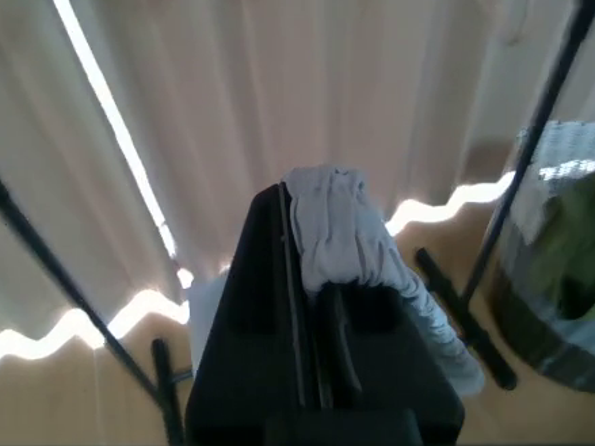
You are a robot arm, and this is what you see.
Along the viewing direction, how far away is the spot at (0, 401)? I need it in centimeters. ~101.2 centimeters
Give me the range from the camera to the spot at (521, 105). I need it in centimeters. ~108.3 centimeters
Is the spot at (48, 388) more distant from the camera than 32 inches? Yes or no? yes
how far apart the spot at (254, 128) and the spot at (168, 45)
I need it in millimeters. ~231 millimeters
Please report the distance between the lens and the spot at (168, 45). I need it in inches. ~27.1 inches
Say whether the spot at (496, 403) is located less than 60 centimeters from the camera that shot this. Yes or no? no
